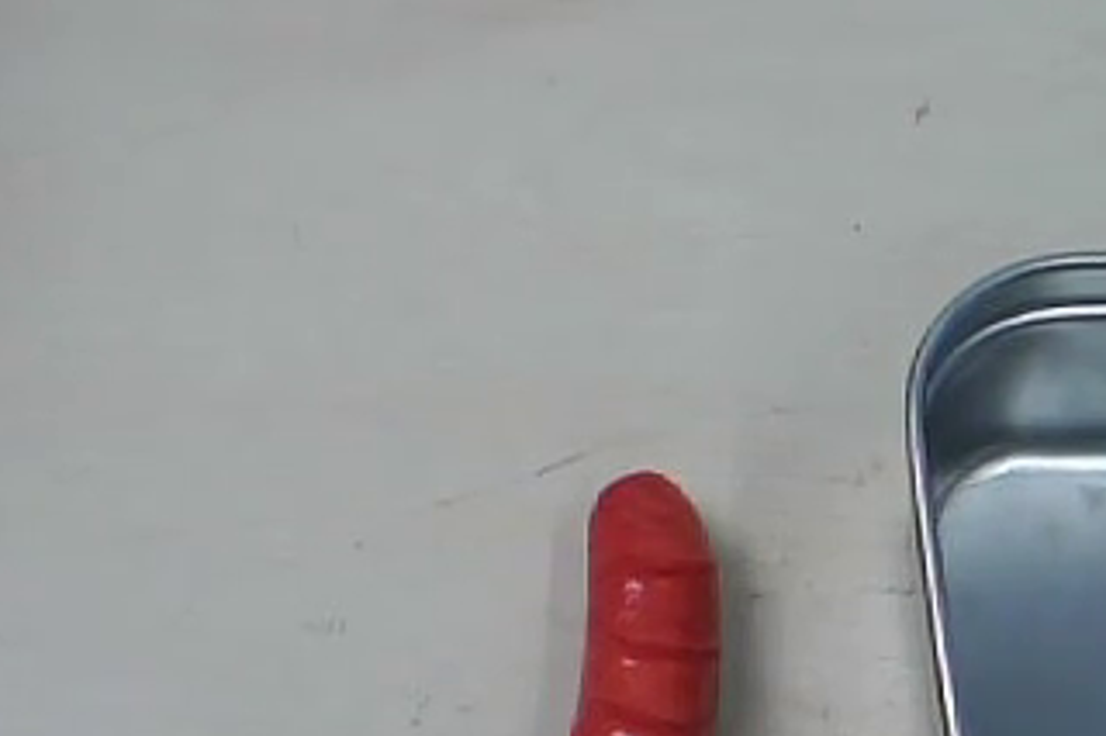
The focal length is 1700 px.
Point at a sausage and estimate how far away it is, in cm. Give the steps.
Location: (641, 675)
Opposite edges: (585, 658), (719, 675)
Span in pixels = √((719 − 585)² + (675 − 658)²) = 135 px
Physical span ≈ 2.7 cm
Distance from the camera = focal length × physical span / span in pixels = 1700 × 2.7 / 135 = 34.0 cm
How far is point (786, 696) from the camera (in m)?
0.363
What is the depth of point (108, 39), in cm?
43.9
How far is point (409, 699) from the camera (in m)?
0.363
